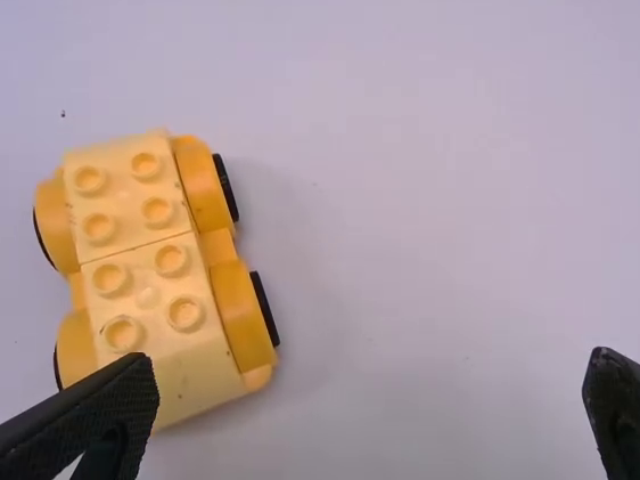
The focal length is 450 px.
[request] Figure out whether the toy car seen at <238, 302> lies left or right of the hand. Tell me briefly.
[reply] Left, as far as I can tell.
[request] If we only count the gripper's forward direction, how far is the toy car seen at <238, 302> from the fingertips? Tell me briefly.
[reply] 1.4 inches more.
